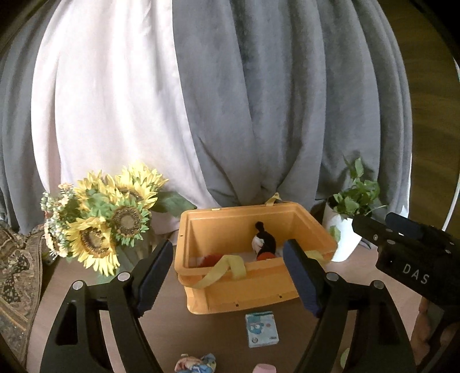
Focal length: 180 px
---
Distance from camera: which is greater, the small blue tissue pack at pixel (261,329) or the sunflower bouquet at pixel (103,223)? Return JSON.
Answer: {"result": "small blue tissue pack"}
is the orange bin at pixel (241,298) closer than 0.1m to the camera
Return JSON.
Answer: {"result": false}
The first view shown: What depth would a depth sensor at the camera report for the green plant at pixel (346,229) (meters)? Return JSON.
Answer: {"result_m": 0.341}
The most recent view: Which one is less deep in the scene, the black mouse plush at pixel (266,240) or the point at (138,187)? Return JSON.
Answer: {"result": "point at (138,187)"}
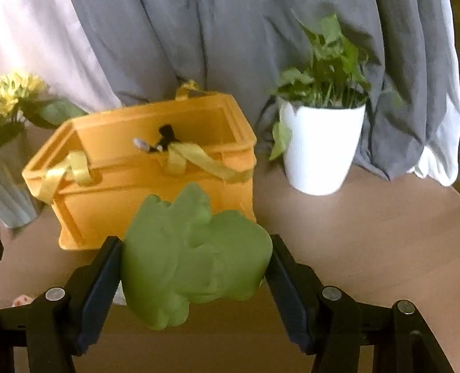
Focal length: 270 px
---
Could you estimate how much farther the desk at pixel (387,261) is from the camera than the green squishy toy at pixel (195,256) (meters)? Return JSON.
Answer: {"result_m": 0.217}
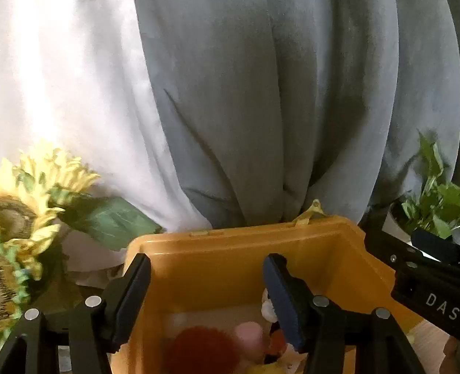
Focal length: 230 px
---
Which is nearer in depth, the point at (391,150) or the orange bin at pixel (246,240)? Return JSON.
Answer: {"result": "orange bin at pixel (246,240)"}
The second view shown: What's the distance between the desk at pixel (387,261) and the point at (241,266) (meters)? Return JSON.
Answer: {"result_m": 0.305}
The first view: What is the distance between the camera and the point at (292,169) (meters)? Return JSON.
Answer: {"result_m": 0.409}
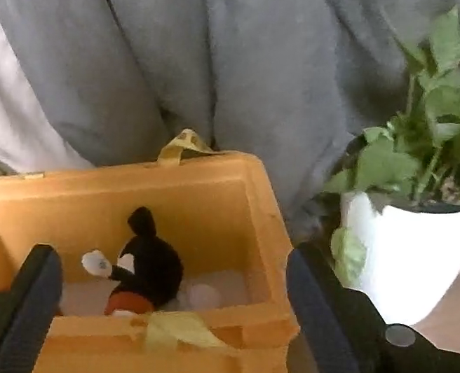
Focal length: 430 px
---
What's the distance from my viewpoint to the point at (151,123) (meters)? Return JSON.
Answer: {"result_m": 0.416}
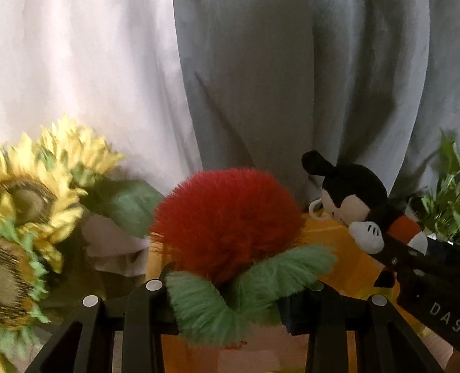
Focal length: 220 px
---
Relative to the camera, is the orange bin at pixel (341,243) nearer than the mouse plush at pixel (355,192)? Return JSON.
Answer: {"result": false}
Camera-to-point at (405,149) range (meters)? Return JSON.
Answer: {"result_m": 0.238}
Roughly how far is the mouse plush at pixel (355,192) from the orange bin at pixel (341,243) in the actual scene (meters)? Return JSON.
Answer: {"result_m": 0.155}
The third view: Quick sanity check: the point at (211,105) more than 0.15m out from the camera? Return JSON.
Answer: {"result": true}
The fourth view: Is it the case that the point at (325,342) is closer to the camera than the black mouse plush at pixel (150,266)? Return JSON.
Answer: {"result": true}
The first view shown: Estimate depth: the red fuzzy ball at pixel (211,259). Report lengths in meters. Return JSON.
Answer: {"result_m": 0.349}
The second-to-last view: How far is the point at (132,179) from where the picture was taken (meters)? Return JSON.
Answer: {"result_m": 0.383}
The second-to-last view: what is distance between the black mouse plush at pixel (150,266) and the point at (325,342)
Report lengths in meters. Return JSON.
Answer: {"result_m": 0.279}
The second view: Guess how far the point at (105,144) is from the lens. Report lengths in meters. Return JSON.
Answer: {"result_m": 0.428}
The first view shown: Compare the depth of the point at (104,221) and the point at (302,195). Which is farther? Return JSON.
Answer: {"result": "point at (302,195)"}
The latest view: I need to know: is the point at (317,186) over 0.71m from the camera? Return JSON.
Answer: {"result": false}
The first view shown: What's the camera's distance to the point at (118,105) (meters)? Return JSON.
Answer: {"result_m": 0.301}
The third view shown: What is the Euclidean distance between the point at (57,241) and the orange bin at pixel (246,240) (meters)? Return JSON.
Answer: {"result_m": 0.206}
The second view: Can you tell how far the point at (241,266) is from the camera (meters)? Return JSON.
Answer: {"result_m": 0.097}
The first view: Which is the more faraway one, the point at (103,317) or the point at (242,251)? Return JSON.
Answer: {"result": "point at (242,251)"}
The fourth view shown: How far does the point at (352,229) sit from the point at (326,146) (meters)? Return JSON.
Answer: {"result_m": 0.144}
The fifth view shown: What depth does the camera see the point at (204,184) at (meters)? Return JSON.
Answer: {"result_m": 0.099}
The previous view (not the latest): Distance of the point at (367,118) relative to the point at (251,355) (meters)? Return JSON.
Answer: {"result_m": 0.322}
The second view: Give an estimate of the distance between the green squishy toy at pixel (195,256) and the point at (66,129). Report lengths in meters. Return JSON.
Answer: {"result_m": 0.398}
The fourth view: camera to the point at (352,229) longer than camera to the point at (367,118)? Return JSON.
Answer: {"result": false}
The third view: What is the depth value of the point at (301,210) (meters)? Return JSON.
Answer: {"result_m": 0.354}
